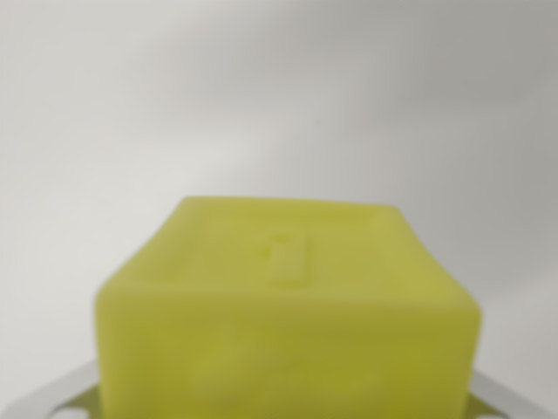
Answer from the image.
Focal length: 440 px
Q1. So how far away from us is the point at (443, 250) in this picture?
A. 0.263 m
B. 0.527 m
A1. A. 0.263 m

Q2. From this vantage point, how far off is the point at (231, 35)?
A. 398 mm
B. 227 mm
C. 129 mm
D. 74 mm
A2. B. 227 mm

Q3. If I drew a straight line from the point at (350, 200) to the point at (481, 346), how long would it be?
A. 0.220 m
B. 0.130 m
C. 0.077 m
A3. B. 0.130 m

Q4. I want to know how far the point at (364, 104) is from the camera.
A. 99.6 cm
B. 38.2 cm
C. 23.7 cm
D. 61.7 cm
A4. C. 23.7 cm

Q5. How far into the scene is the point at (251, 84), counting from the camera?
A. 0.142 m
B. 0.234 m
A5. B. 0.234 m

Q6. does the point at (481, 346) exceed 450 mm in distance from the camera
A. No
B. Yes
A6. A. No

